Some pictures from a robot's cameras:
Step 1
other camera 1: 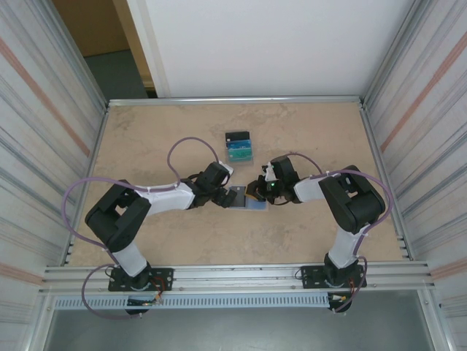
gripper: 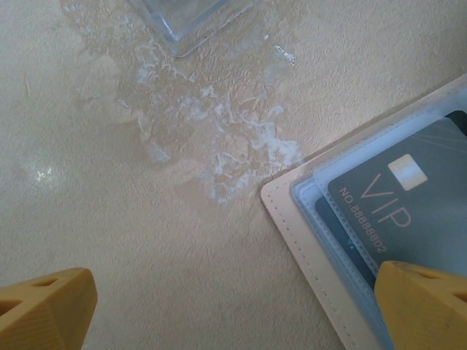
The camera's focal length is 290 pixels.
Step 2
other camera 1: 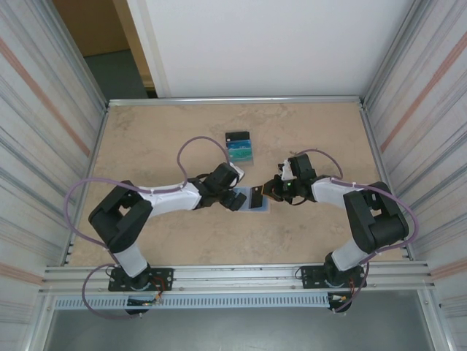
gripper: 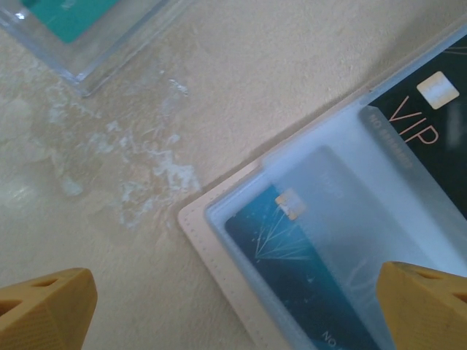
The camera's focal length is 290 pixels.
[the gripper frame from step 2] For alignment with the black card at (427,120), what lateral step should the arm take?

For the black card at (427,120): 7.5 cm to the right.

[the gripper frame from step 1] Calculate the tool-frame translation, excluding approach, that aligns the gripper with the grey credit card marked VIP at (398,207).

Correction is 5.7 cm to the right and 1.8 cm up.

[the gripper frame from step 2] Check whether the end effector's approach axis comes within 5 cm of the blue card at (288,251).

yep

